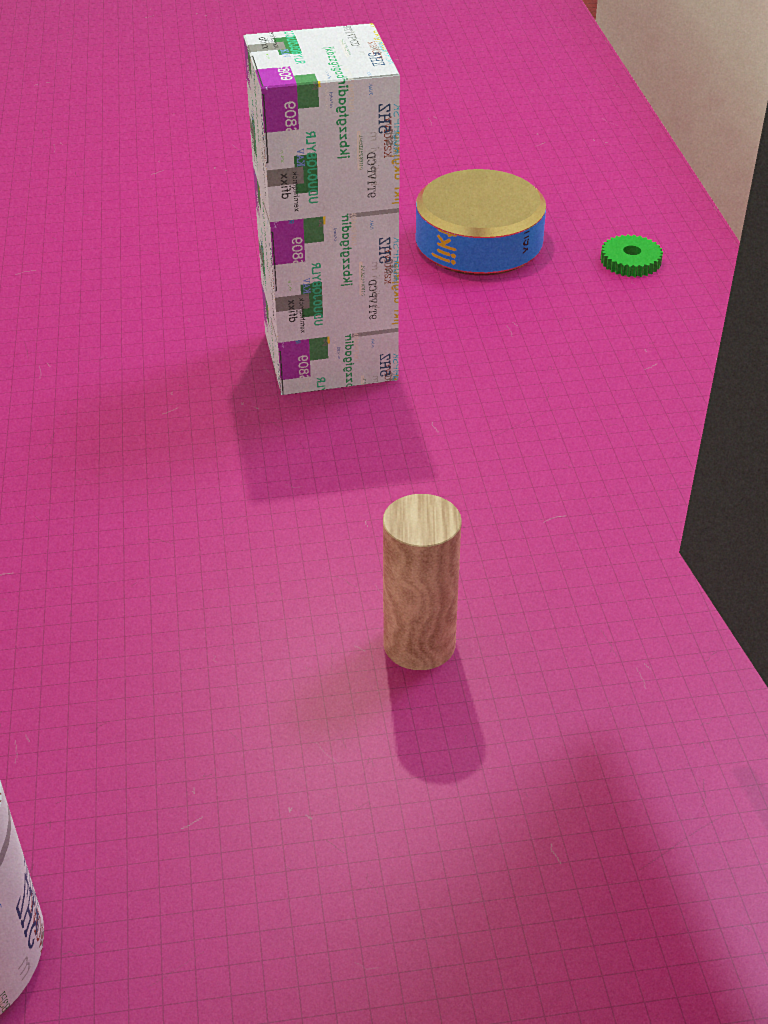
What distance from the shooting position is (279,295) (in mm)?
748

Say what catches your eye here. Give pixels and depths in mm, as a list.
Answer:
- can [480, 222]: 870 mm
- cylinder [420, 580]: 597 mm

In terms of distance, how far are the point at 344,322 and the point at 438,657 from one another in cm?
22.5

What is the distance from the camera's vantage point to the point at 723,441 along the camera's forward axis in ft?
1.732

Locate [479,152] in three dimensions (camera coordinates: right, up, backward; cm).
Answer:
(7.1, 26.6, -101.3)

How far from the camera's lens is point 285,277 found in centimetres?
74.1

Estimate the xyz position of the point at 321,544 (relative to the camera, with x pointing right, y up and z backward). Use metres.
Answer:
(-0.032, -0.017, -0.700)

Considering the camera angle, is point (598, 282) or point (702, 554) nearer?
point (702, 554)

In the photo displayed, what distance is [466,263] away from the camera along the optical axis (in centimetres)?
87.9

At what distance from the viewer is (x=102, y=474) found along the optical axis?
74.2 cm

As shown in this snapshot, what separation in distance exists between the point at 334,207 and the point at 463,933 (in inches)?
14.86

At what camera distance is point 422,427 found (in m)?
0.771

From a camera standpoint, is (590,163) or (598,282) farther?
(590,163)

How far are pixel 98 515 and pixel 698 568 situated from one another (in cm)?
31.7

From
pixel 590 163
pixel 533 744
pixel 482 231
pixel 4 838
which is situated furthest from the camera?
pixel 590 163

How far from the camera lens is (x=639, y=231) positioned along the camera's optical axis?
92.9 centimetres

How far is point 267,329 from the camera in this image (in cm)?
82.1

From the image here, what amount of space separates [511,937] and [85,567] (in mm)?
288
